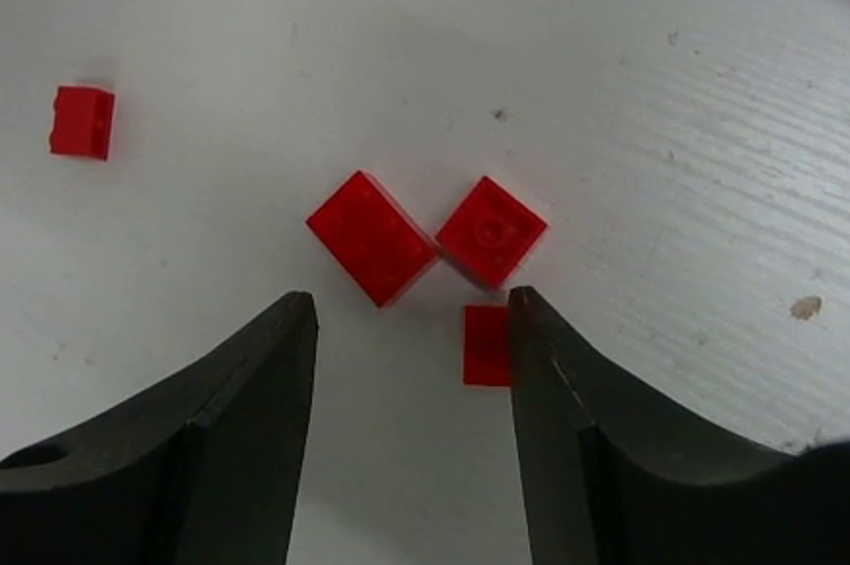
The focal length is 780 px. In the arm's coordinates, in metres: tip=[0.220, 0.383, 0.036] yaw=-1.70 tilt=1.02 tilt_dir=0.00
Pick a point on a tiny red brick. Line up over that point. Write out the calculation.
Tiny red brick: at (375, 240)
Going straight down, the gripper lands at: (425, 306)
Gap right in the image ≈ -0.009 m
Gap up in the image ≈ 0.013 m
Image right, in the arm's axes = (cos(yaw), sin(yaw)) = (cos(-1.70), sin(-1.70)) = (-0.129, -0.992)
Image up, in the arm's axes = (-sin(yaw), cos(yaw)) = (0.992, -0.129)
Move = gap right * image right + gap up * image up = -0.009 * (-0.129, -0.992) + 0.013 * (0.992, -0.129) = (0.014, 0.007) m
New position = tip + move = (0.220, 0.383) + (0.014, 0.007) = (0.234, 0.390) m
Length of the move = sqrt(0.014^2 + 0.007^2) = 0.016 m
Already lined up (within 0.02 m)? 0.016 < 0.02, so yes
